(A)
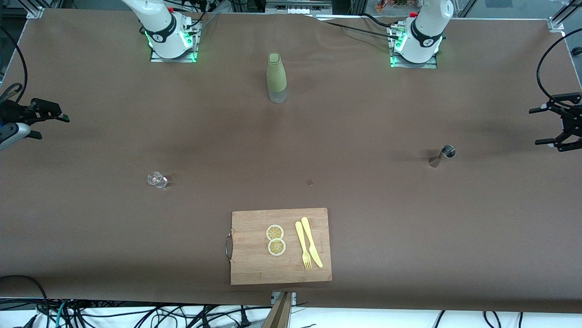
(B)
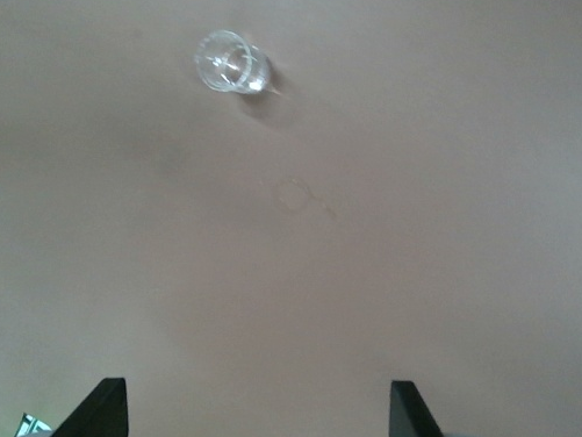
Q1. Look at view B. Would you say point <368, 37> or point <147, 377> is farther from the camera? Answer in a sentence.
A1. Point <147, 377>, it's more distant.

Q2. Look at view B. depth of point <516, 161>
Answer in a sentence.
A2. I'd say 0.39 meters.

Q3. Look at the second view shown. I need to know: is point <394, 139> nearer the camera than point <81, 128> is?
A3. yep

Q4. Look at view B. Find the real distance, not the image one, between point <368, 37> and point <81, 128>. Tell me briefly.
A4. About 0.32 meters, straight-line.

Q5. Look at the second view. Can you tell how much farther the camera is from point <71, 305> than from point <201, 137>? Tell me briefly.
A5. 0.08 meters more distance.

